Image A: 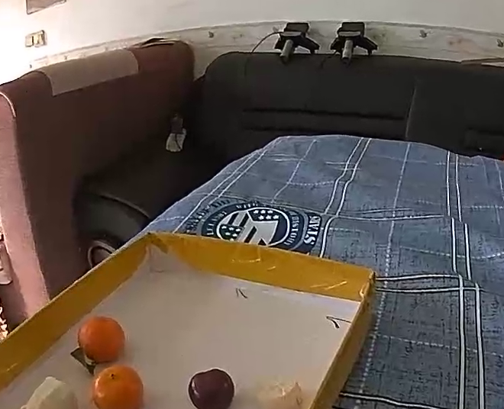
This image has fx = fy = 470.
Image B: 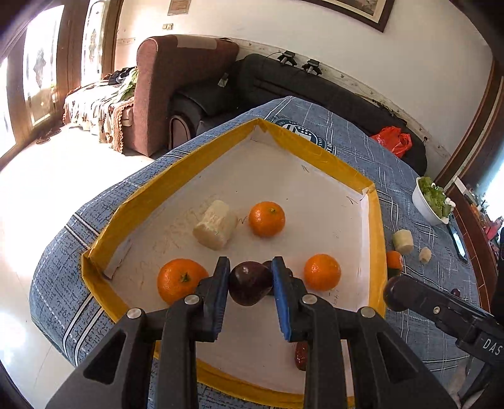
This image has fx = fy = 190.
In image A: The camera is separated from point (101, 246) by 58.9 inches.
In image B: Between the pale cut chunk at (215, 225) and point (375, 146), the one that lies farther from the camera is point (375, 146).
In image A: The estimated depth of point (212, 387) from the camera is 11.1 inches.
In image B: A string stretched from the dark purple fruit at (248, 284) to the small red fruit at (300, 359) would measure 3.0 inches.
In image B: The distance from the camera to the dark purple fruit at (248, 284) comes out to 4.2 inches.
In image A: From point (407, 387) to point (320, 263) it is 5.1 inches.
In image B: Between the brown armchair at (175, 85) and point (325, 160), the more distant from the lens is the brown armchair at (175, 85).
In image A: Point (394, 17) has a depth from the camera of 66.0 inches.
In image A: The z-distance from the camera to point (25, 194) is 51.9 inches.
